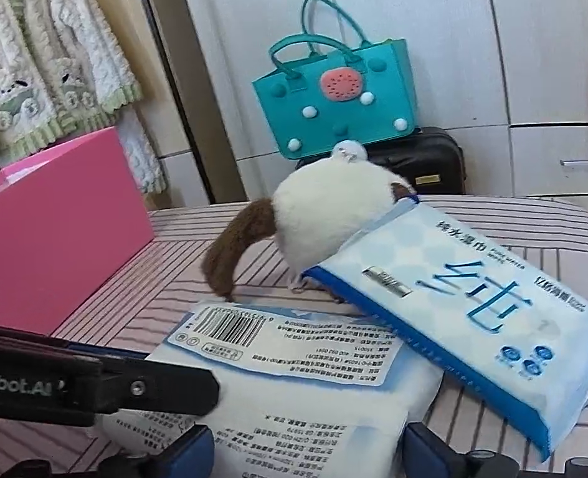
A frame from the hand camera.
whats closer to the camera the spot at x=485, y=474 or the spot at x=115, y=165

The spot at x=485, y=474

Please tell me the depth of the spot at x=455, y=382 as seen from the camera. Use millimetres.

176 mm

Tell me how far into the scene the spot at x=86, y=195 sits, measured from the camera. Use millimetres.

343 mm

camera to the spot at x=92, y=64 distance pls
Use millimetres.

1124 mm

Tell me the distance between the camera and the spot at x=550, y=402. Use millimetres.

140 mm

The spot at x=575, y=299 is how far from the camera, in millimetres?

178 mm

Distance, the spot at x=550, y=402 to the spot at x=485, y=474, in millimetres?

80 mm

